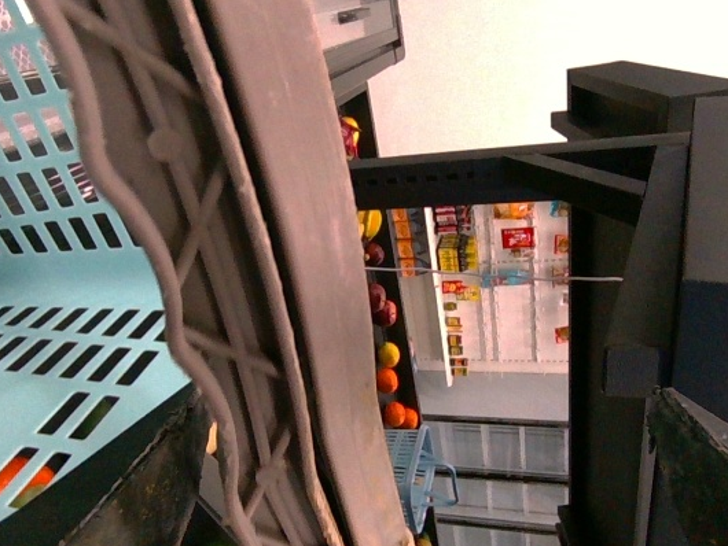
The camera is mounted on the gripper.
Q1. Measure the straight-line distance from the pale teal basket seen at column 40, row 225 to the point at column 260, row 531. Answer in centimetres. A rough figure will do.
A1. 28 centimetres.

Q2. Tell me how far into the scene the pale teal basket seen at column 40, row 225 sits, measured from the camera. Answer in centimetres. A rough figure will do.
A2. 30 centimetres.

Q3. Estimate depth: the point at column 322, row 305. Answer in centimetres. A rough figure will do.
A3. 7 centimetres.

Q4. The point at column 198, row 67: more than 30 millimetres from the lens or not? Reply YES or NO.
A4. YES.

